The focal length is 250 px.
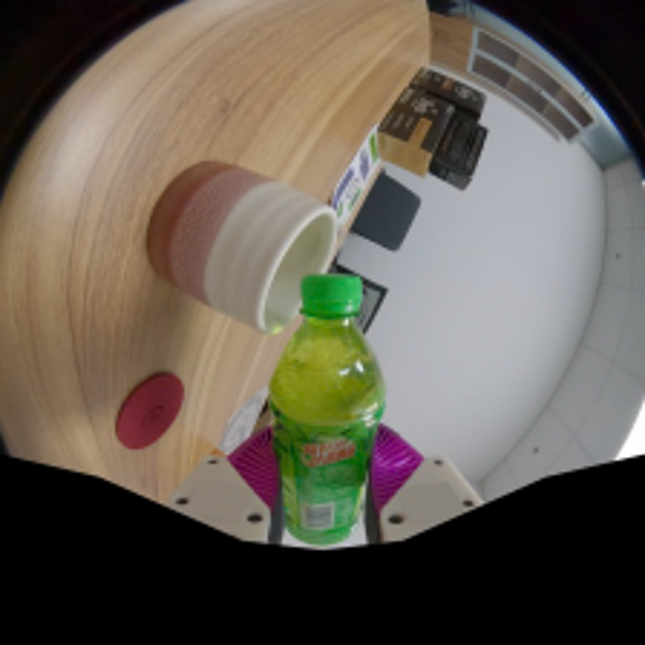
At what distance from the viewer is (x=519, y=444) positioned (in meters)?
1.462

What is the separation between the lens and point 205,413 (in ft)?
0.949

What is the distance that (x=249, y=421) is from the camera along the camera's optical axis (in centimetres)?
53.6

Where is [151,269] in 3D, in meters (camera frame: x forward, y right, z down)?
(0.119, -0.101, -0.030)

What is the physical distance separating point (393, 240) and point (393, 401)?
1.080 meters

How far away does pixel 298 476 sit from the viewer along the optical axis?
102 millimetres

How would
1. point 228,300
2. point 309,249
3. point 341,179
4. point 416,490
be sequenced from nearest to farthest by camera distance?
1. point 416,490
2. point 228,300
3. point 309,249
4. point 341,179

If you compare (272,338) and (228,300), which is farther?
(272,338)

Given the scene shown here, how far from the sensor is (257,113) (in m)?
0.115

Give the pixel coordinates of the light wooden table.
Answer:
[174, 102]

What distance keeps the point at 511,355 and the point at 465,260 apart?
75.4 centimetres

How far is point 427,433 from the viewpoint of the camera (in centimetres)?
163.9

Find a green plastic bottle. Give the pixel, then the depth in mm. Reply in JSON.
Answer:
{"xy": [326, 404], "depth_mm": 91}

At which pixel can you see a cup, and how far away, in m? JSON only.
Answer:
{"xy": [243, 240], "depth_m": 0.091}

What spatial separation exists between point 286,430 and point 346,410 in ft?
0.092

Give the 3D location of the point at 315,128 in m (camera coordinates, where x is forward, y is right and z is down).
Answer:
(0.180, -0.008, -0.177)

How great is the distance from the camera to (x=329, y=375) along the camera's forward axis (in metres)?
0.094

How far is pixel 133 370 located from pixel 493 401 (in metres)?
2.006

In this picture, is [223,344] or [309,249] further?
[223,344]

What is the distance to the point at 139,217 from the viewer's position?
9.2 cm
